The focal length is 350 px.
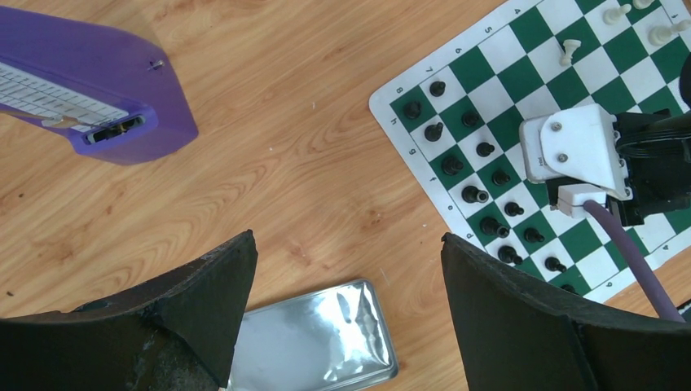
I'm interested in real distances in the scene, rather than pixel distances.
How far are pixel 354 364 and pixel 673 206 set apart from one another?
322 mm

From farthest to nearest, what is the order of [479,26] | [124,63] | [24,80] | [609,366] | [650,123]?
1. [479,26]
2. [124,63]
3. [650,123]
4. [24,80]
5. [609,366]

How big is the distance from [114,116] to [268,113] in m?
0.138

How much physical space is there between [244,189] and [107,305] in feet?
1.024

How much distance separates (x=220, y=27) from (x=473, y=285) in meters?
0.370

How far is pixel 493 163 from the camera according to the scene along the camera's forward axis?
37.8 cm

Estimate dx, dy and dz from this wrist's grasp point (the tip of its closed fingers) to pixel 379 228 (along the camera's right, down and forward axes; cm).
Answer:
(3.1, 1.5, 23.4)

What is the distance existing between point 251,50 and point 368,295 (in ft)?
0.945

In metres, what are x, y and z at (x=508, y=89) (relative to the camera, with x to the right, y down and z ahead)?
(0.167, -0.117, 0.372)

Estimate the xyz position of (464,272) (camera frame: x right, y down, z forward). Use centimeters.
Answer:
(3.9, 2.5, 12.0)

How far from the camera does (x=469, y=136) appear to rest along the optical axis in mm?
375

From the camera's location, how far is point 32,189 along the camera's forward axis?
374 millimetres

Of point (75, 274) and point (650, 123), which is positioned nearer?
point (650, 123)

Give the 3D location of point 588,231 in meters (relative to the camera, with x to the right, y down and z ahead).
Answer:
(0.262, 0.036, 0.386)

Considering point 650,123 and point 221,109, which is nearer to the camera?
point 650,123

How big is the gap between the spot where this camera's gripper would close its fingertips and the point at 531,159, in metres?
0.145

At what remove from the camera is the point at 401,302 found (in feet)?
1.281

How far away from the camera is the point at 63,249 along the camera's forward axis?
0.380 meters

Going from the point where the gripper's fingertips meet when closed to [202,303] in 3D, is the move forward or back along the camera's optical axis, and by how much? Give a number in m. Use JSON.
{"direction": "back", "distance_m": 0.056}

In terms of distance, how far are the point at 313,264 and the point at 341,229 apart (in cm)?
4.9

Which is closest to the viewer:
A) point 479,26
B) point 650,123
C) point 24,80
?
point 24,80

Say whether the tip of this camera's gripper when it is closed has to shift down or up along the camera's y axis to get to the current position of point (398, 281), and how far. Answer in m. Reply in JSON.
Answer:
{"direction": "down", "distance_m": 0.073}

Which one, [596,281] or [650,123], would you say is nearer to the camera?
[650,123]

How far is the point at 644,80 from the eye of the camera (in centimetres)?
37.3

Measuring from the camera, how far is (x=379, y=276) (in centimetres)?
38.8

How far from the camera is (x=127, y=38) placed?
306mm

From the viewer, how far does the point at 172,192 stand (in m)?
0.377
